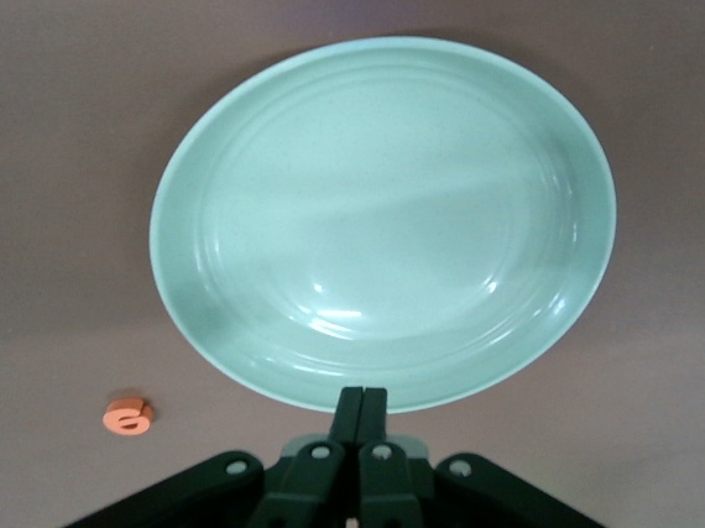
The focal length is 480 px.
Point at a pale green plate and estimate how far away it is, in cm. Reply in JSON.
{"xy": [386, 215], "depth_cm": 21.8}
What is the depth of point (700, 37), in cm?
18.8
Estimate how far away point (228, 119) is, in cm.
16.8
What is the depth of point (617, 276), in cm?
26.1
